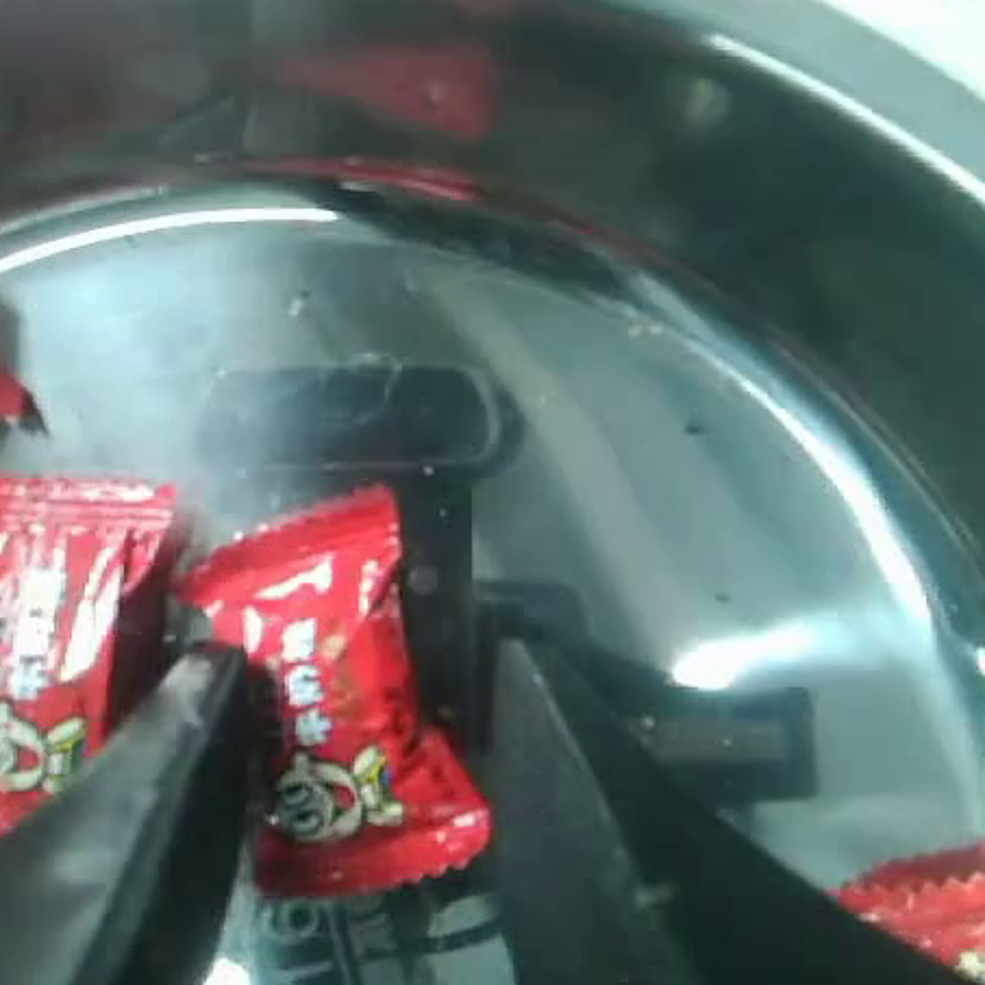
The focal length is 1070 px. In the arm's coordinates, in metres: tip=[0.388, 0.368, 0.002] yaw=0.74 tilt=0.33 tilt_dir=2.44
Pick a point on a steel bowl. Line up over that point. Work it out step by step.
Steel bowl: pixel (777, 346)
Going straight down, the gripper lands at: (376, 717)
Error right in the picture ≈ 0.046 m
Error up in the picture ≈ 0.043 m
Picture right, in the arm's axes = (cos(yaw), sin(yaw)) = (cos(0.74), sin(0.74)) = (0.738, 0.674)
Picture up, in the arm's axes = (-sin(yaw), cos(yaw)) = (-0.674, 0.738)
Move = error right × picture right + error up × picture up = 0.046 × (0.738, 0.674) + 0.043 × (-0.674, 0.738) = (0.005, 0.063) m
New position = tip + move = (0.388, 0.368) + (0.005, 0.063) = (0.393, 0.431) m
Length of the move = √(0.005² + 0.063²) = 0.063 m
Lined up to begin with (within 0.02 m)? 0.063 ≥ 0.02, so no
